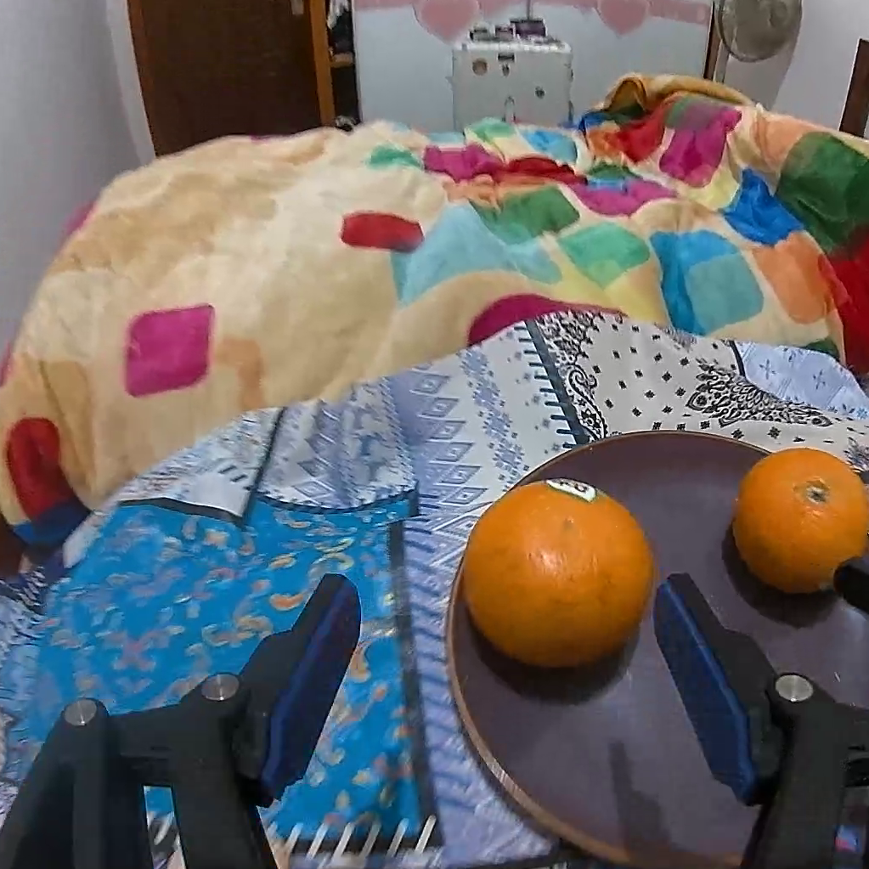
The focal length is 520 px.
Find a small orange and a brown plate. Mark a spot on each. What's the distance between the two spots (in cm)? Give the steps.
Small orange: at (556, 577), depth ≈ 15.9 cm
Brown plate: at (599, 757), depth ≈ 16.0 cm
Gap across the image ≈ 7.2 cm
Depth gap = 16.0 - 15.9 = 0.1 cm
Total distance = √(gap across the image² + depth gap²) = √(7.2² + 0.1²) = 7.2 cm
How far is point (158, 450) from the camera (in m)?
0.36
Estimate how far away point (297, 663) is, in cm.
7.6
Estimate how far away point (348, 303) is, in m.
0.41
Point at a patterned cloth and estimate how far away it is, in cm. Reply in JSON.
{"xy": [240, 274], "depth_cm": 42.0}
